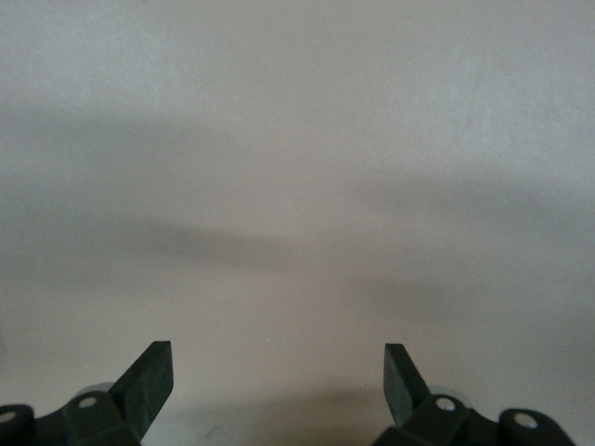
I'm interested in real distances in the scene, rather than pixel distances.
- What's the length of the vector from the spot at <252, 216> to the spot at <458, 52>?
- Approx. 0.195 meters.
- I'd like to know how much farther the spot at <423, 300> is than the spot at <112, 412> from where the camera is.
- Approx. 0.210 meters.
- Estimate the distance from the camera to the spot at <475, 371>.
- Approx. 0.329 meters.
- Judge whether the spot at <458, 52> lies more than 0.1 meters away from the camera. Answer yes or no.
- Yes.
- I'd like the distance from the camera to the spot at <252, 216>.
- Approx. 0.294 meters.
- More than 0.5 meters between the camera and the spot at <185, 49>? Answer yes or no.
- No.
